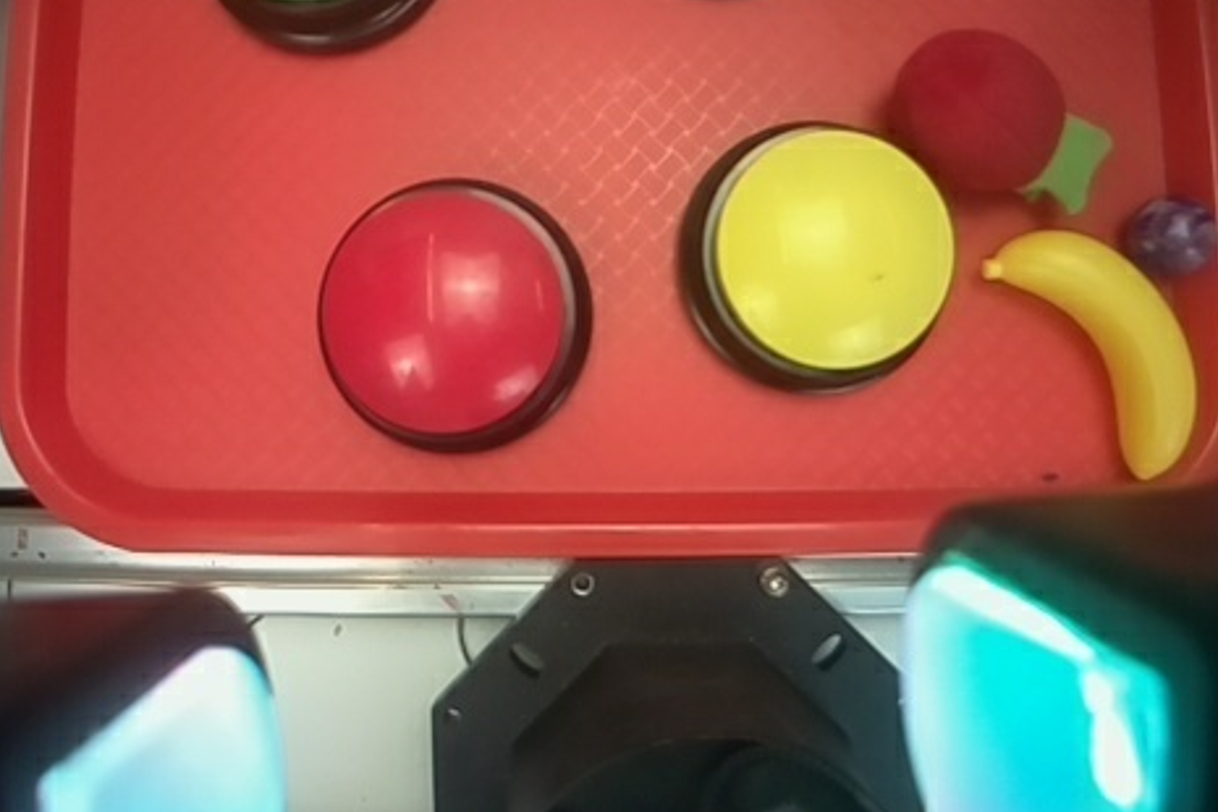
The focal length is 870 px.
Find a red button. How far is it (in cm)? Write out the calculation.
Location: (446, 313)
Endpoints: (318, 316), (588, 316)
Span in the image = 588 − 318 = 270 px
Actual span ≈ 7.7 cm
Distance = focal length × actual span / span in the image = 870 × 7.7 / 270 = 24.8 cm
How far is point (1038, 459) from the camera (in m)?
0.280
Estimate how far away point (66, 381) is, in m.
0.271
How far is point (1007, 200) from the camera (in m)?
0.280
